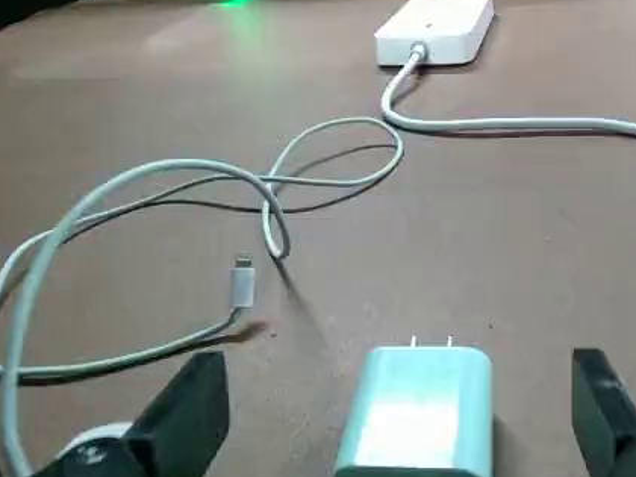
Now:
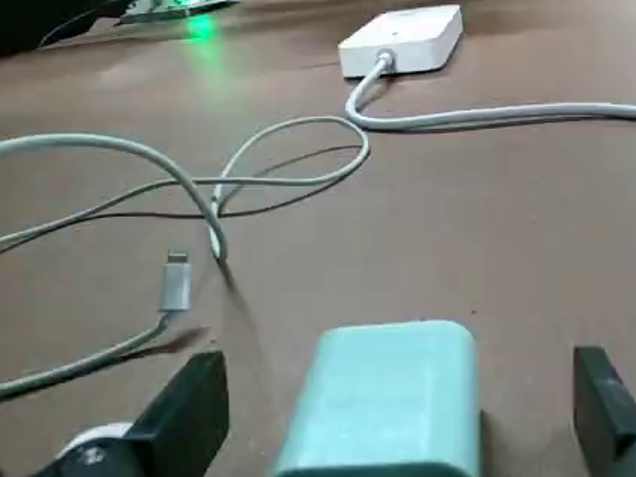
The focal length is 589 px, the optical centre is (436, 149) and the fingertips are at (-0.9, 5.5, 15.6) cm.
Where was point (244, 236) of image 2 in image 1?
[297, 235]
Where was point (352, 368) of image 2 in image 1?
[394, 383]
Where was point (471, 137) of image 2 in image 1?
[499, 144]
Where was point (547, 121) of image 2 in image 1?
[571, 134]
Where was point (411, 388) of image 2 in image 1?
[441, 405]
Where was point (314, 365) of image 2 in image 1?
[364, 376]
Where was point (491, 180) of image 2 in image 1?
[514, 195]
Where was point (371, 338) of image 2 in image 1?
[410, 358]
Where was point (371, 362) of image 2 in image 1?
[410, 380]
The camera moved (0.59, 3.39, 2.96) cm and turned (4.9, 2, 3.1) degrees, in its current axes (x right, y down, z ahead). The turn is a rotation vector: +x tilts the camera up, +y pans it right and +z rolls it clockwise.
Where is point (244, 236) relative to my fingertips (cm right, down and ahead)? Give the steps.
Same point in image 1: (297, 235)
Lens distortion: small
With the camera's turn undone = (297, 235) rotated by (-4.9, -2, -3.1) degrees = (279, 296)
Disparity in y = 296 - 236 = 60 px
Pixels from centre = 296 - 149 = 147 px
Depth = (focal length · move down - pixels from centre · move ahead) / disparity = (589 · 3.39 - 147 · 2.96) / 60 = (1996.71 - 435.12) / 60 = 1561.59 / 60 = 26.0 cm
Right of the camera = (x - centre x) · depth / focal length = (244 - 436) · 26.0 / 589 = -8.5 cm
Down from the camera = (y - centre y) · depth / focal length = (236 - 149) · 26.0 / 589 = 3.8 cm
From the fingertips = (right, down, depth) - fingertips = (-8.5, 3.8, 26.0) - (-0.9, 5.5, 15.6) = (-7.6, -1.7, 10.4) cm
Would the fingertips close on that exact spot? no
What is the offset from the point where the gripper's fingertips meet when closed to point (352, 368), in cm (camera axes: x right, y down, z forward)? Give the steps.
Same point in image 1: (394, 383)
Lens distortion: small
With the camera's turn undone = (394, 383) rotated by (-4.9, -2, -3.1) degrees = (386, 447)
Disparity in y = 447 - 368 = 79 px
Pixels from centre = 447 - 149 = 298 px
Depth = (focal length · move down - pixels from centre · move ahead) / disparity = (589 · 3.39 - 298 · 2.96) / 79 = (1996.71 - 882.08) / 79 = 1114.63 / 79 = 14.1 cm
Right of the camera = (x - centre x) · depth / focal length = (352 - 436) · 14.1 / 589 = -2.0 cm
Down from the camera = (y - centre y) · depth / focal length = (368 - 149) · 14.1 / 589 = 5.2 cm
From the fingertips = (right, down, depth) - fingertips = (-2.0, 5.2, 14.1) - (-0.9, 5.5, 15.6) = (-1.1, -0.3, -1.5) cm
Would the fingertips close on that exact spot? yes
